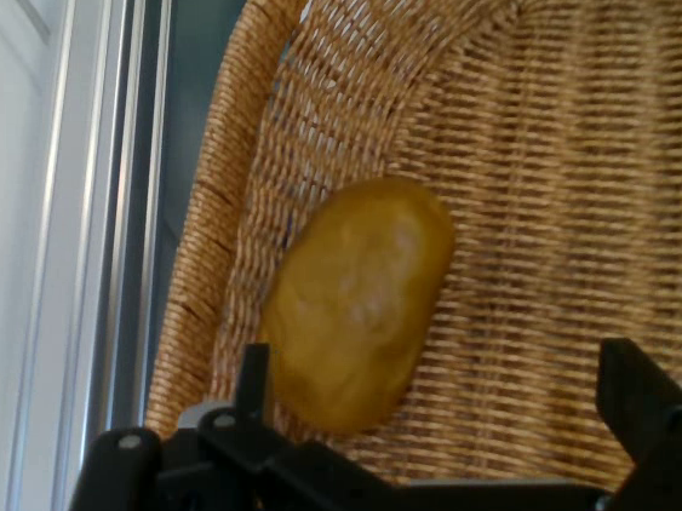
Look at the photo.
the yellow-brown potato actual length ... 8.9 centimeters
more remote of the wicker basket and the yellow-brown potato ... the wicker basket
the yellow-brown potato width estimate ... 5.4 centimeters
